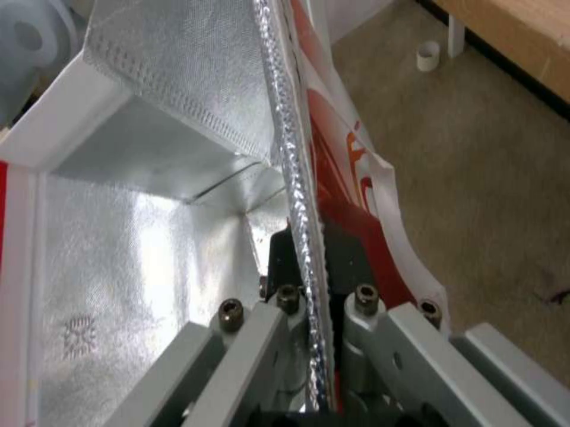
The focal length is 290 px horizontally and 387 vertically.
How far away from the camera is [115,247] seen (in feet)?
0.739

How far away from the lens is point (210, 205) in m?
0.299

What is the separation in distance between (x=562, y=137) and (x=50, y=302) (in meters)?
1.198

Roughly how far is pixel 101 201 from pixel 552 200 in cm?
104.7

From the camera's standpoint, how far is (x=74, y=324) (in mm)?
201

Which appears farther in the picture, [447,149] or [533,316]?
[447,149]

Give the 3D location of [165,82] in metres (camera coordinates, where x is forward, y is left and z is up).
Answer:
(0.176, 0.073, 0.060)

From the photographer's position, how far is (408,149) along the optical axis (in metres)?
1.025

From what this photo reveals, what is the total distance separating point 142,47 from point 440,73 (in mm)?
1227

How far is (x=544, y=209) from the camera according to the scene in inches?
30.86

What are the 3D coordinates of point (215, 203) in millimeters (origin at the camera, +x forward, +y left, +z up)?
(303, 72, 8)

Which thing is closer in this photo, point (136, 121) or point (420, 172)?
point (136, 121)

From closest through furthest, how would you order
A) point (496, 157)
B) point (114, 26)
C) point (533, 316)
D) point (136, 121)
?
point (114, 26)
point (136, 121)
point (533, 316)
point (496, 157)

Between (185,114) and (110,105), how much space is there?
4.3 centimetres

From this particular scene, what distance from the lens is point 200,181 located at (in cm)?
26.4

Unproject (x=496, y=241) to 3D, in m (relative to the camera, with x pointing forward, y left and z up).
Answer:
(0.793, -0.587, -0.058)

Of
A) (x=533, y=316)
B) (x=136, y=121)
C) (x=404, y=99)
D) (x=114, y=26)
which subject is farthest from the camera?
(x=404, y=99)

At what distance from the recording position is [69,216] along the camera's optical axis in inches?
8.03

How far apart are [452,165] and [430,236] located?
21.8cm

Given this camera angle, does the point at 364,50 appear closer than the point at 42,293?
No

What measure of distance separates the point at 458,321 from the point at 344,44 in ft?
3.554

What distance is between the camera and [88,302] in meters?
0.209

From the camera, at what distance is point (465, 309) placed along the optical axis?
0.746m
